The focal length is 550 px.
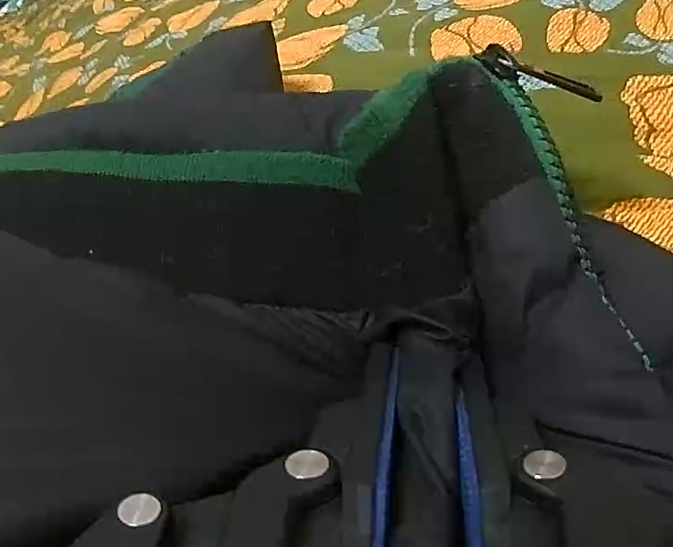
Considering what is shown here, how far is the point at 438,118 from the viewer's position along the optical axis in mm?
120

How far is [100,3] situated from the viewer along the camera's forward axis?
1.723ft

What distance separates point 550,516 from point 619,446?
2.5cm

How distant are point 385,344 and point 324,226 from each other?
0.028 metres

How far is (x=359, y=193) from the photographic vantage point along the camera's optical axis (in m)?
0.116

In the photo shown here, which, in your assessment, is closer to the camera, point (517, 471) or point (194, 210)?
point (517, 471)

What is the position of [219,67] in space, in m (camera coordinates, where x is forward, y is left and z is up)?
(0.197, 0.047, 0.078)

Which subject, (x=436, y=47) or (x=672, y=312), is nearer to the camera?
(x=672, y=312)

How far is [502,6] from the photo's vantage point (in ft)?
0.695

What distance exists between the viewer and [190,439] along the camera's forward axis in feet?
0.320

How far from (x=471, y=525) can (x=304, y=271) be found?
0.066m

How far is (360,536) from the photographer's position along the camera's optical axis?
0.221 feet

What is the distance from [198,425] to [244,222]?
1.77 inches

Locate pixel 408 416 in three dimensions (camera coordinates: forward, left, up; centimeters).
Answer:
(9.6, -1.3, -2.6)

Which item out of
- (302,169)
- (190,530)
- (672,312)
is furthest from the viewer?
(302,169)

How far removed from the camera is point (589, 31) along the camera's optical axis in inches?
7.18

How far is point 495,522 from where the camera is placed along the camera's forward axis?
6.7 cm

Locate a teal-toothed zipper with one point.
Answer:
(559, 169)
